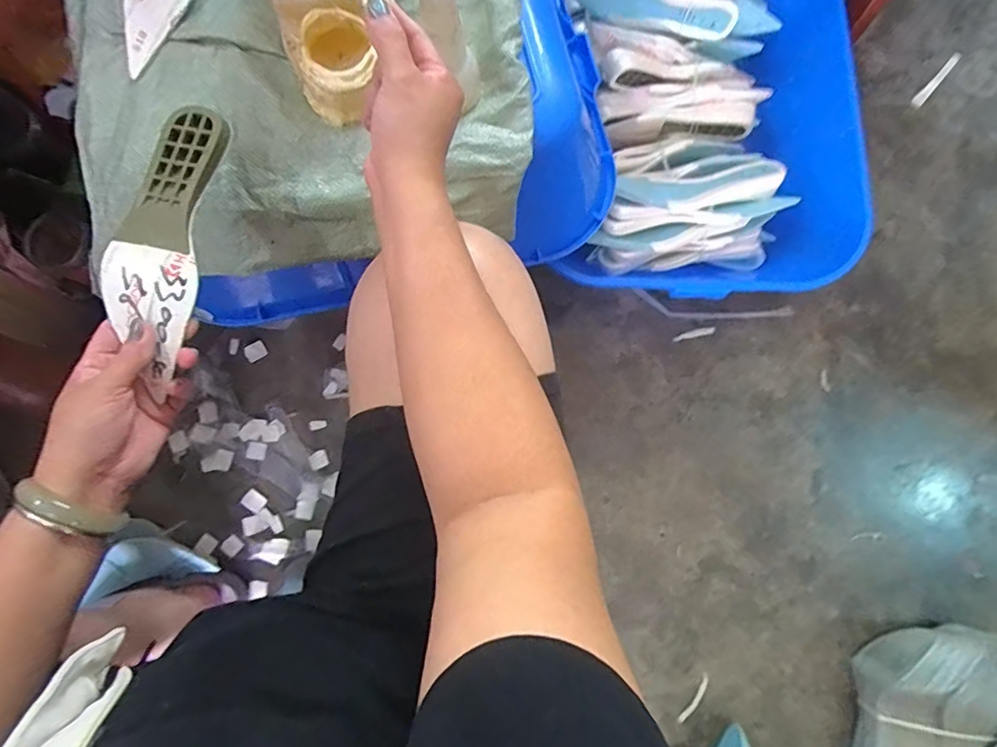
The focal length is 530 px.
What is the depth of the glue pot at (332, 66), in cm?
48.4
